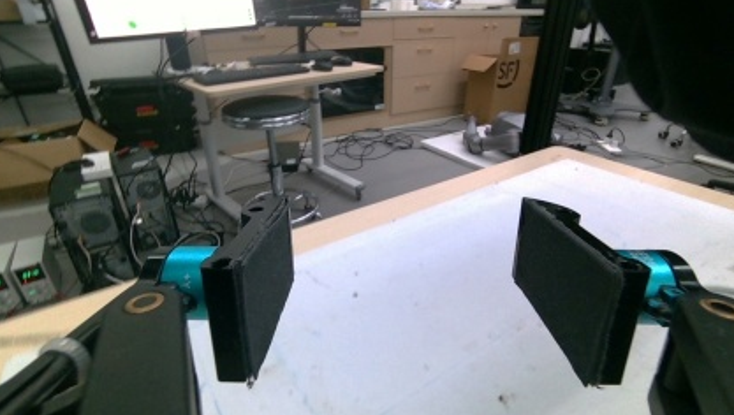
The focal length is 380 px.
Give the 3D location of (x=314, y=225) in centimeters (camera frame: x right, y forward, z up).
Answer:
(-6.9, 50.4, -2.4)

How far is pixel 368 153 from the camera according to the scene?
251.6cm

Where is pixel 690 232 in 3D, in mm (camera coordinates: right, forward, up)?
(400, 467, -32)

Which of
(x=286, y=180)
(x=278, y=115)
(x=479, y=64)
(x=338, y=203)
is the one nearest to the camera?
(x=278, y=115)

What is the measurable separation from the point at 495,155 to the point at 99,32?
6.720ft

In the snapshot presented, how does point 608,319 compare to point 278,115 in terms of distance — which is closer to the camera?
point 608,319

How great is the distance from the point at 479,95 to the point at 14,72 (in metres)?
2.980

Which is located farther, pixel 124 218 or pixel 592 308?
pixel 124 218

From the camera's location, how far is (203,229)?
5.498 feet

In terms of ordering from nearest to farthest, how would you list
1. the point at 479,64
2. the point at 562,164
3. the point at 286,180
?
1. the point at 562,164
2. the point at 286,180
3. the point at 479,64

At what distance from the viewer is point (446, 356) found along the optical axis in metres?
0.308

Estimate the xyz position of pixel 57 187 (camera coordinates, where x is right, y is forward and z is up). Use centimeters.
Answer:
(-103.3, 126.6, 6.7)

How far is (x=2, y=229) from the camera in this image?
5.536 ft

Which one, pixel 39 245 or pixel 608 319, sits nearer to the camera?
pixel 608 319

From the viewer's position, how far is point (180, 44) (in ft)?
4.953

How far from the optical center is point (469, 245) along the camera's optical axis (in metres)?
0.448

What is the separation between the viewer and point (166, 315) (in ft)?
0.199

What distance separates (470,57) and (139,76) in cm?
243.5

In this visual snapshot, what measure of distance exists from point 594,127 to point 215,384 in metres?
3.491

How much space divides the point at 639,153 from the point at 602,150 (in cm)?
22.8

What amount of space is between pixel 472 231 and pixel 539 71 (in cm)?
120.1

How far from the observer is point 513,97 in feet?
9.836

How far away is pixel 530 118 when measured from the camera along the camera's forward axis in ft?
4.911
